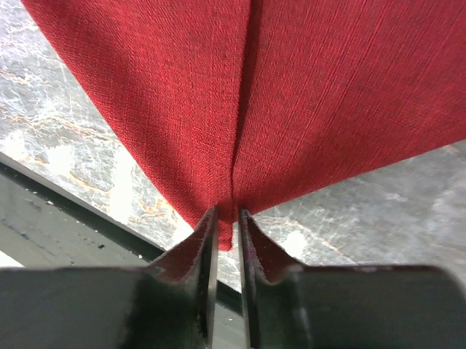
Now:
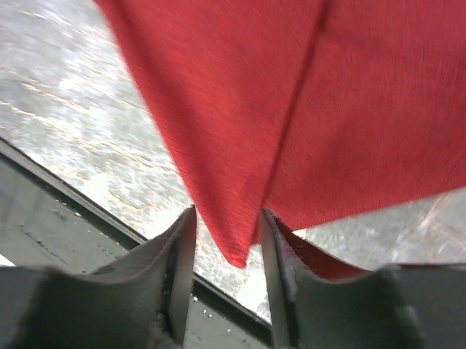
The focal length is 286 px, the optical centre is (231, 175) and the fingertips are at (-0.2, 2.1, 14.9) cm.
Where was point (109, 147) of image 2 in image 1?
[56, 122]
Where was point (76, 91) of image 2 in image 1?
[3, 56]
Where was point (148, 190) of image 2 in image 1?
[109, 168]
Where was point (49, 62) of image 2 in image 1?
out of view
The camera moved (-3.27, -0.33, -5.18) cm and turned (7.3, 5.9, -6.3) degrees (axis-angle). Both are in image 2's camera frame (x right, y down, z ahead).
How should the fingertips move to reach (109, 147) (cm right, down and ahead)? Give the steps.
Match in image 1: (56, 122)
Lens distortion: small
With the camera's turn undone = (56, 122) rotated by (-7.3, -5.9, 6.3) degrees = (22, 135)
Parallax in x = 22 - 109 = -87 px
Pixels from centre = 22 - 231 = -209 px
Depth = (focal length * move right - pixels from centre * move ahead) / parallax = (286 * (-3.27) - (-209) * (-5.18)) / (-87) = (-935.22 - 1082.62) / (-87) = -2017.84 / (-87) = 23.2 cm
Right of the camera = (x - centre x) * depth / focal length = (109 - 231) * 23.2 / 286 = -9.9 cm
Down from the camera = (y - centre y) * depth / focal length = (147 - 175) * 23.2 / 286 = -2.3 cm
From the fingertips = (right, down, depth) - fingertips = (-9.9, -2.3, 23.2) - (-0.2, 2.1, 14.9) = (-9.7, -4.4, 8.3) cm
Between the fingers? no
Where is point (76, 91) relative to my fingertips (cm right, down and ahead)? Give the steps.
Match in image 1: (3, 56)
Lens distortion: small
With the camera's turn undone = (3, 56) rotated by (-7.3, -5.9, 6.3) degrees = (-22, 62)
Parallax in x = -22 - 76 = -98 px
Pixels from centre = -22 - 231 = -253 px
Depth = (focal length * move right - pixels from centre * move ahead) / parallax = (286 * (-3.27) - (-253) * (-5.18)) / (-98) = (-935.22 - 1310.54) / (-98) = -2245.76 / (-98) = 22.9 cm
Right of the camera ≈ -12.6 cm
Down from the camera ≈ -6.8 cm
From the fingertips = (right, down, depth) - fingertips = (-12.6, -6.8, 22.9) - (-0.2, 2.1, 14.9) = (-12.4, -8.9, 8.0) cm
Between the fingers? no
